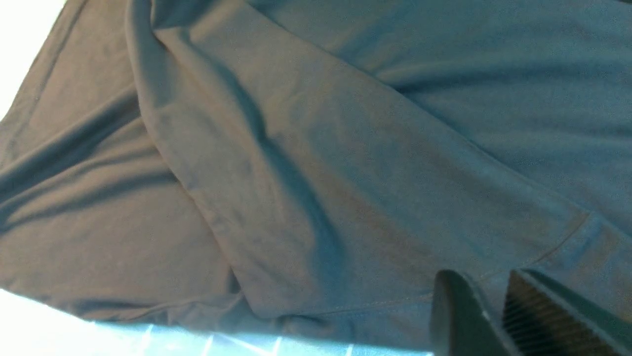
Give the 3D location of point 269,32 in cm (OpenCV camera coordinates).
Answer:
(-5.2, -14.3, 41.8)

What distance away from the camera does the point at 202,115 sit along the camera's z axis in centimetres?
40.3

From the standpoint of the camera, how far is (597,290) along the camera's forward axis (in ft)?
0.919

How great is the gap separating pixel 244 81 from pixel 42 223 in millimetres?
223

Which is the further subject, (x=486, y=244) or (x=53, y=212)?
(x=53, y=212)

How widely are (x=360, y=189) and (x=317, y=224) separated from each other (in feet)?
0.141

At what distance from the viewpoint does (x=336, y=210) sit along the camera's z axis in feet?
1.121

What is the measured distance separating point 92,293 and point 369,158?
25.0cm

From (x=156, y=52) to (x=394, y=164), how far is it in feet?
0.879

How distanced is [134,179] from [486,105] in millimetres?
302

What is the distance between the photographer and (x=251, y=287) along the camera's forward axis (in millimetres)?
336

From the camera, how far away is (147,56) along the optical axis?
444mm

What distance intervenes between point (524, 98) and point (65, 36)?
0.478 metres

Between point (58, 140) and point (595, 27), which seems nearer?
point (595, 27)

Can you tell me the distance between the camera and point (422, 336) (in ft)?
0.964

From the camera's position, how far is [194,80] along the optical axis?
0.419m

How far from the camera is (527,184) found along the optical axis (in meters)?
0.315

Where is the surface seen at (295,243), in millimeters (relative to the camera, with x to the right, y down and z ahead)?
(-23, 43, 341)

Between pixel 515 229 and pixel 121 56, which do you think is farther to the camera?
pixel 121 56

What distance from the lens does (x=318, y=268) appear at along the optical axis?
329mm

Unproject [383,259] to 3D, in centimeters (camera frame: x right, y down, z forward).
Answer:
(4.2, 5.2, 32.0)
